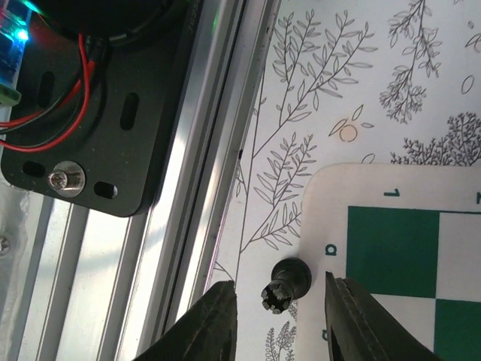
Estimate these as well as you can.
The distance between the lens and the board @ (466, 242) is 13.3cm.
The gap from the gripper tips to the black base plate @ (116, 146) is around 9.7cm.
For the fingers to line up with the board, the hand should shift 7.4cm to the right.
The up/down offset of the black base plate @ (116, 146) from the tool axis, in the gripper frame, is 2.7cm up.
